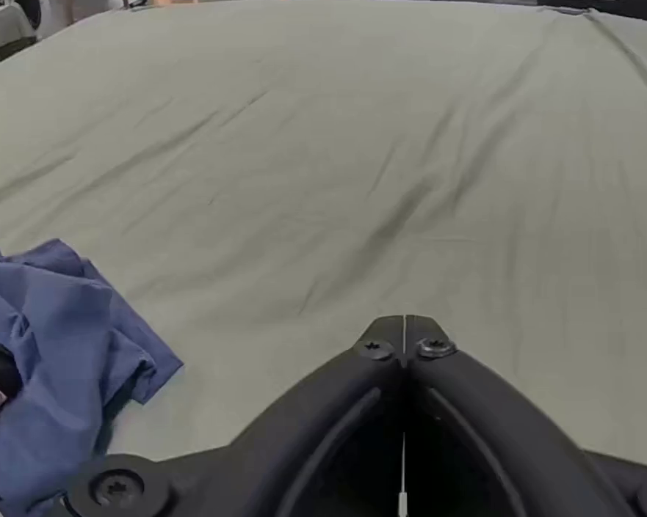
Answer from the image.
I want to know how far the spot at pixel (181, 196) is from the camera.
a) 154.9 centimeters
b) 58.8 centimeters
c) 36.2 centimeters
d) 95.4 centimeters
c
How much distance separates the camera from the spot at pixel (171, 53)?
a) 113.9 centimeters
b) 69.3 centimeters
b
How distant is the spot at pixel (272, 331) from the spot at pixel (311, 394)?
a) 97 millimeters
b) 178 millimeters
b
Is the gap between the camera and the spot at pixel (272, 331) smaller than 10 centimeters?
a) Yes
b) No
b
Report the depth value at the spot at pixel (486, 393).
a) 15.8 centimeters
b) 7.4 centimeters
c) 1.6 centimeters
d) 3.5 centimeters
b
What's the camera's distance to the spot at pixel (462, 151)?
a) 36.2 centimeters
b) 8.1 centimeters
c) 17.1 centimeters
a
